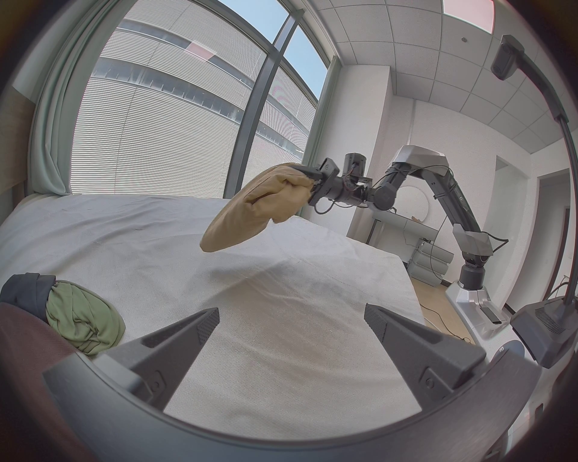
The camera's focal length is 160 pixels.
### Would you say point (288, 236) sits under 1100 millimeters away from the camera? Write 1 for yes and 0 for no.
1

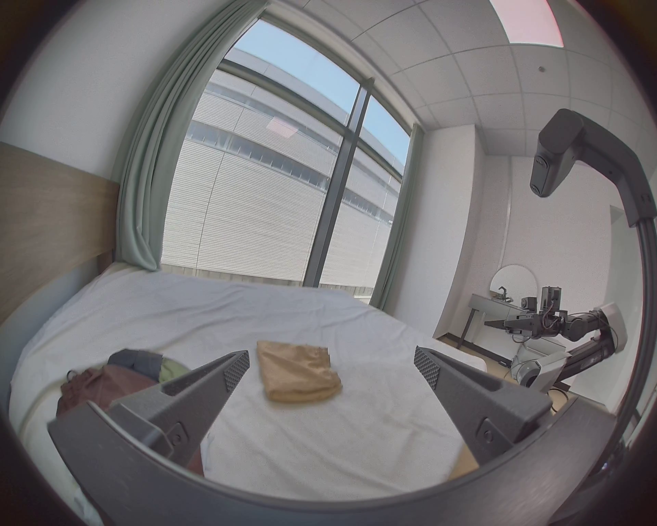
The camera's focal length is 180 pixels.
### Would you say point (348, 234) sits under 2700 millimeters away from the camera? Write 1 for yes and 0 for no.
1

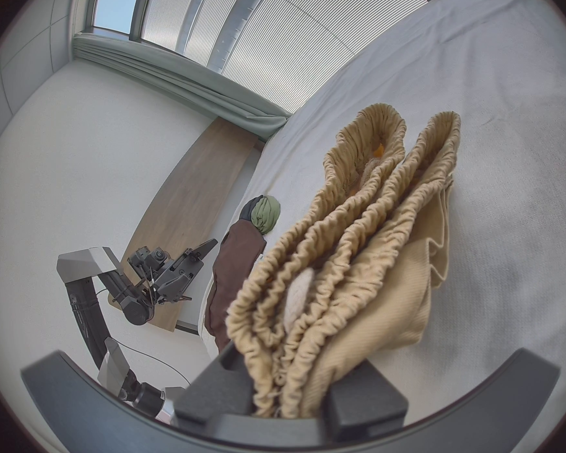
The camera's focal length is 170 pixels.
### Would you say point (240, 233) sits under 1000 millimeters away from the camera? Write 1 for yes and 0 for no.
1

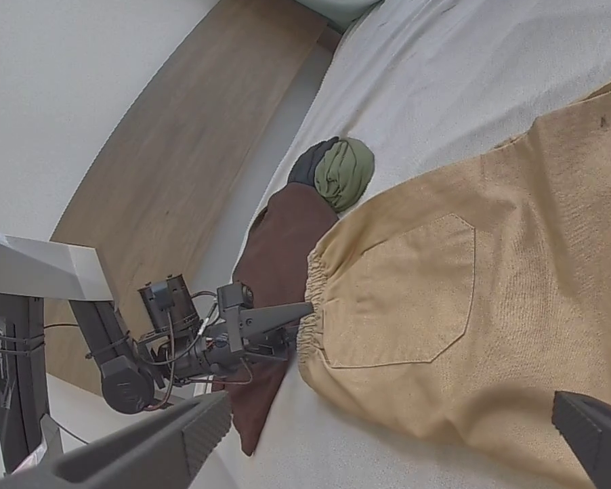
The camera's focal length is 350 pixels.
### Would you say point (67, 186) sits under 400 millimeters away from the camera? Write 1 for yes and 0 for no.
0

